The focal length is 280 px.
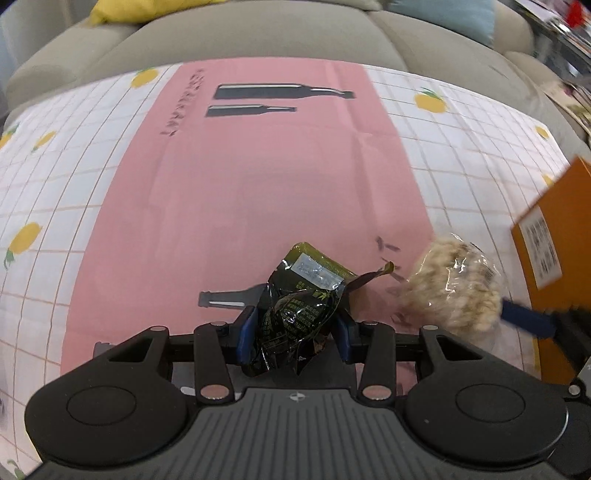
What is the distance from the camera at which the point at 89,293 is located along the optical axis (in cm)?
16.1

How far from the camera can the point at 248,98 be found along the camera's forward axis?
284mm

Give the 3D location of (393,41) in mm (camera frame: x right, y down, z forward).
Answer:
(224, -480, 482)

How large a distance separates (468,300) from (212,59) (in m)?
0.46

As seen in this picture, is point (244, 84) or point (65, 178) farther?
point (244, 84)

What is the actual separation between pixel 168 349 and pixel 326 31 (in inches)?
23.19

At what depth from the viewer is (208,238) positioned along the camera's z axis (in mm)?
192

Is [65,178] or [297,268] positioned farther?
[65,178]

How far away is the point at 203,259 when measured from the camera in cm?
18.4

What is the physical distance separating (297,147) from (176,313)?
176 millimetres

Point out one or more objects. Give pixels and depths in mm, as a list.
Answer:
- crumpled dark green snack packet (299,299): 129 mm

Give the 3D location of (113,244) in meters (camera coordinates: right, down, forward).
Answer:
(-0.145, -0.002, 0.182)

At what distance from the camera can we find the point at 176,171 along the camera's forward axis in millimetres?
222

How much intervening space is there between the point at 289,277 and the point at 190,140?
183 millimetres

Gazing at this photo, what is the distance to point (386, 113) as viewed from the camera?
28.9cm

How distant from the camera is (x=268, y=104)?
27.7cm

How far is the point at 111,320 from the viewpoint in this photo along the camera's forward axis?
0.15 m

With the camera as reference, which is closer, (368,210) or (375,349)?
(375,349)
